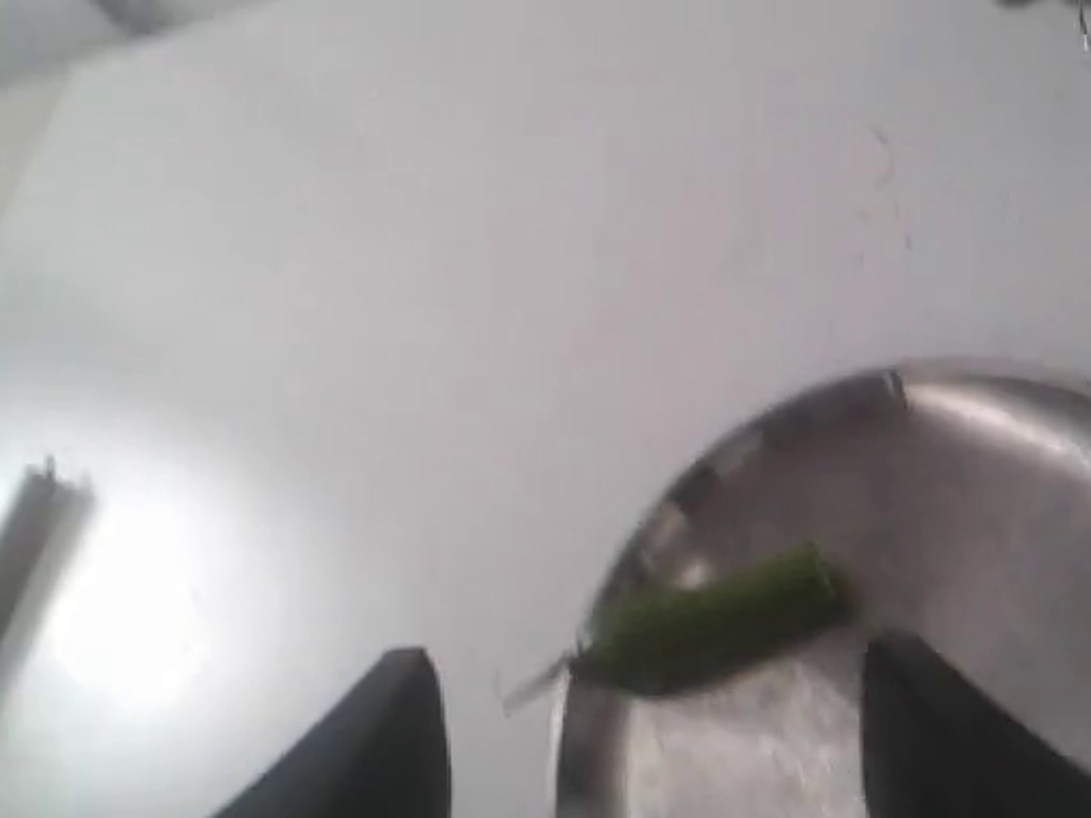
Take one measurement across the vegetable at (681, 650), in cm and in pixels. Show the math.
True size: about 4.0 cm
Edge pixels: (665, 589), (693, 693)
Apparent size = sqrt((693 - 665)^2 + (693 - 589)^2) = 108 px
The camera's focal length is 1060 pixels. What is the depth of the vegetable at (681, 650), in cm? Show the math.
Distance from the camera = focal length * true size / apparent size = 1060 * 4.0 / 108 = 39.3 cm
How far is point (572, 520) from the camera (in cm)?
47.0
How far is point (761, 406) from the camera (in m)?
0.438
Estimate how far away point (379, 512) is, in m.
0.544
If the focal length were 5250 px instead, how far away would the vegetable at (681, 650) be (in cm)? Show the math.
Distance from the camera = focal length * true size / apparent size = 5250 * 4.0 / 108 = 194.4 cm
